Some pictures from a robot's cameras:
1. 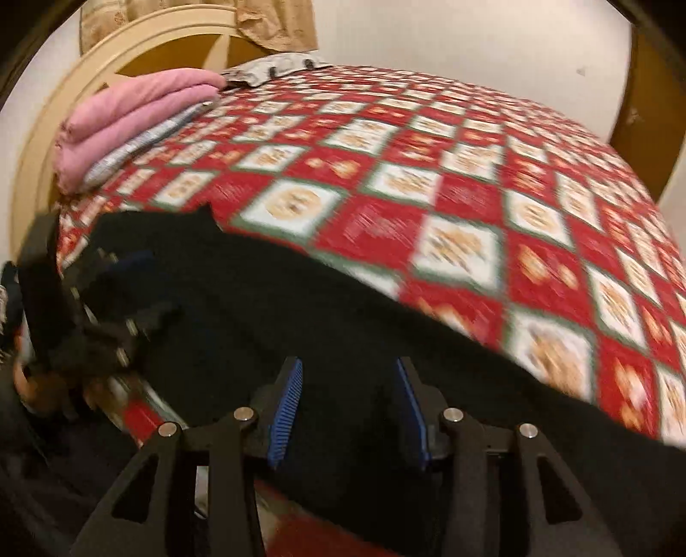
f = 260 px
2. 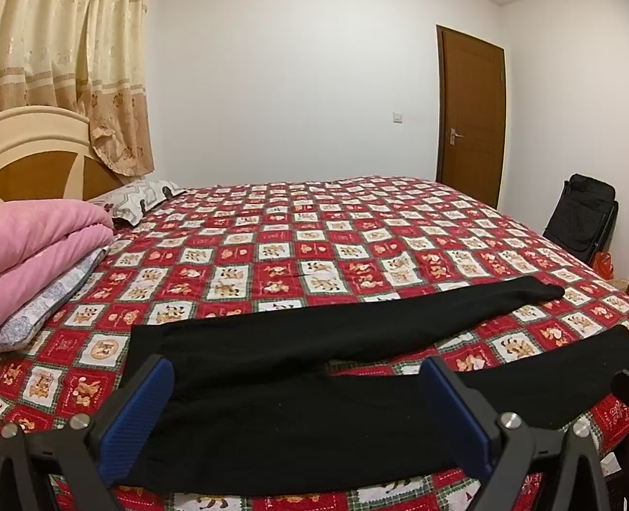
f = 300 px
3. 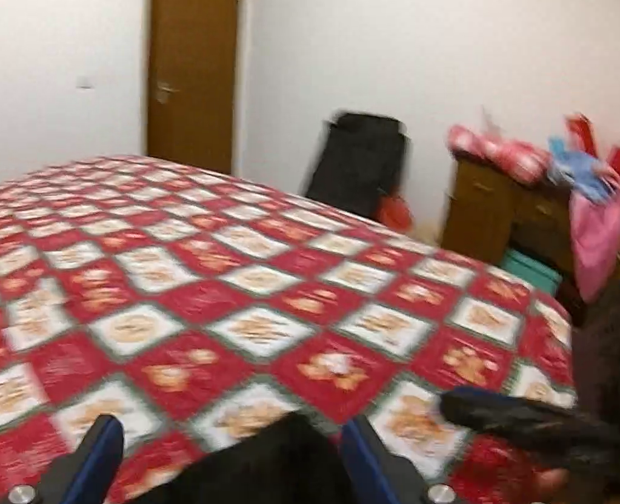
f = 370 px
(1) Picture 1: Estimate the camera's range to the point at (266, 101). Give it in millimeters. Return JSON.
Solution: {"answer_mm": 553}
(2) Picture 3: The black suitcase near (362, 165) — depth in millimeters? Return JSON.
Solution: {"answer_mm": 2402}
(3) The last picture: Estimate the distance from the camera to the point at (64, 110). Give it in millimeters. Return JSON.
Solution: {"answer_mm": 1888}
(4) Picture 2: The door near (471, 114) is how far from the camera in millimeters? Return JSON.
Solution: {"answer_mm": 2416}
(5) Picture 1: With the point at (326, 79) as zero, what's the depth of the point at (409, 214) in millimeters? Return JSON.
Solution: {"answer_mm": -476}
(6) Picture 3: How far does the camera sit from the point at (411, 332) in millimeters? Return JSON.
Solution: {"answer_mm": 407}
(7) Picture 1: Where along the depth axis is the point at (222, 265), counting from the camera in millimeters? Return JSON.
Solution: {"answer_mm": 196}
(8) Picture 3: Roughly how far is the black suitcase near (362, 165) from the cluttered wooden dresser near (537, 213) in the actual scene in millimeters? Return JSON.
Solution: {"answer_mm": 1237}
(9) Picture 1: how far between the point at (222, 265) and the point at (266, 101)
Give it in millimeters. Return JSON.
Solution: {"answer_mm": 630}
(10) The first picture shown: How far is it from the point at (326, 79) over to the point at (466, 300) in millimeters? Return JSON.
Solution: {"answer_mm": 982}
